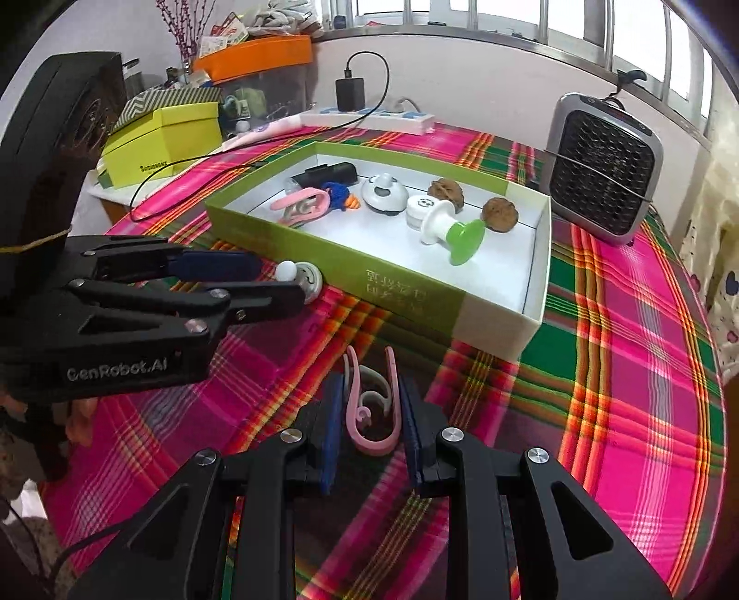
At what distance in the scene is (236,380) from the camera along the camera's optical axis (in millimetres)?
133

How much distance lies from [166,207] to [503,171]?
42.7cm

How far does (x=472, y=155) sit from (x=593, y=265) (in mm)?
230

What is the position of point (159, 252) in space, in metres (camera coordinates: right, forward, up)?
(-0.111, 0.120, 0.030)

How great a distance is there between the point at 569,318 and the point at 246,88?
66.4 cm

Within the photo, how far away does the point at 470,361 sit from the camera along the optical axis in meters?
0.14

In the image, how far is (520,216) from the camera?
207 millimetres

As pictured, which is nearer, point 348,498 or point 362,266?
point 348,498

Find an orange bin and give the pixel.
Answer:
[259, 53]

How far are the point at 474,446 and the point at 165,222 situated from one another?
1.131 ft

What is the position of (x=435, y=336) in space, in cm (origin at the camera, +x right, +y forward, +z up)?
(3.5, 14.5, -1.4)

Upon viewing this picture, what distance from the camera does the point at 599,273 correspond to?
0.571ft

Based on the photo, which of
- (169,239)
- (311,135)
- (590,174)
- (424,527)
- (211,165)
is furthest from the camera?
(311,135)

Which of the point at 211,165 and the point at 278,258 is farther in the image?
the point at 211,165

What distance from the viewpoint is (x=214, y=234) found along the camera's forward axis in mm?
219

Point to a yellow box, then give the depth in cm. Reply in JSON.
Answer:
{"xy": [162, 143], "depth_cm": 31.1}

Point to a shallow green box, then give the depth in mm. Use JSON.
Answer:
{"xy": [370, 273], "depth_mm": 142}

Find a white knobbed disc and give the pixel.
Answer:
(305,279)

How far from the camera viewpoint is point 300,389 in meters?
0.13

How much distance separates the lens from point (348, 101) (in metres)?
0.40

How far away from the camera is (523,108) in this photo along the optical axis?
383 mm
